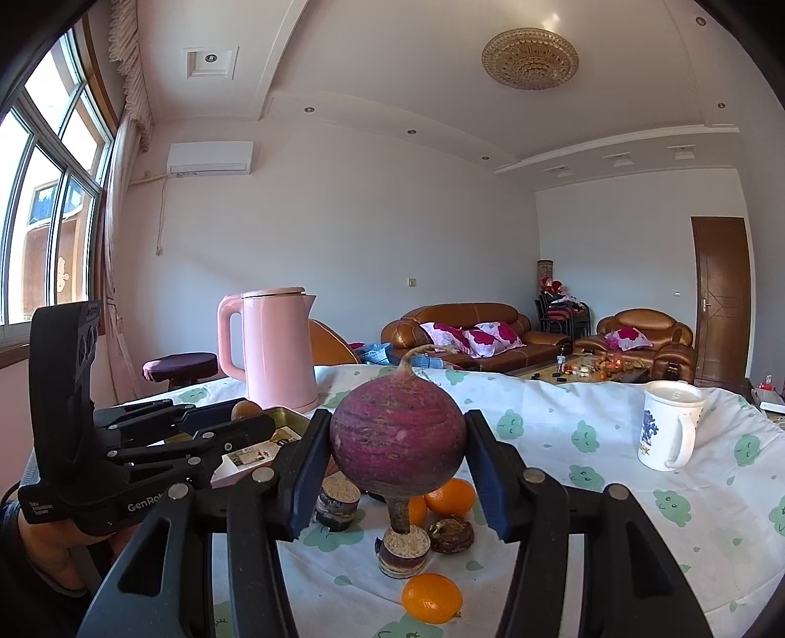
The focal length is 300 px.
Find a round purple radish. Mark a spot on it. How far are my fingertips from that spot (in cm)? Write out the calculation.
Where the fingertips would meet: pixel (398, 421), depth ≈ 12.9 cm
Round purple radish: pixel (398, 441), depth ≈ 8.9 cm
Ahead = object depth - fingertip depth = 8.9 - 12.9 = -4.0 cm
Right of the fingertips ≈ 0.0 cm
Down from the fingertips ≈ -0.5 cm
Straight-line distance = √(ahead² + right² + down²) = √((-4.0)² + 0.0² + (-0.5)²) = 4.0 cm
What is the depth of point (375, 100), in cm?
220.8
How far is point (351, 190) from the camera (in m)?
2.758
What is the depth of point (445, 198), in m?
3.365
